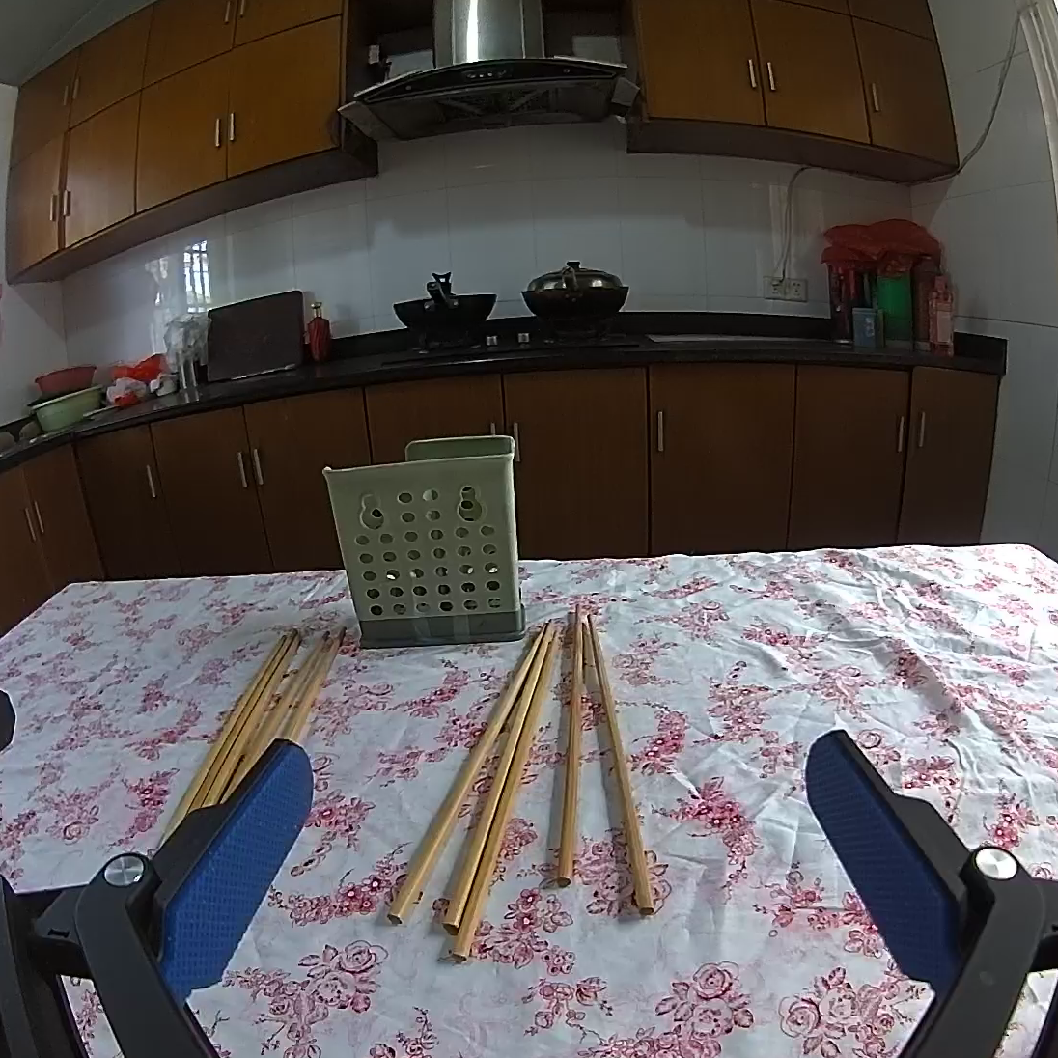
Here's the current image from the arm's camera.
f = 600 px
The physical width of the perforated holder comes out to 12.7 cm.
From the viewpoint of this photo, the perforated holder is 40.6 cm away.
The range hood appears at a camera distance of 123.6 cm.
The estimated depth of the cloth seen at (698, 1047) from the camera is 16.3 cm.
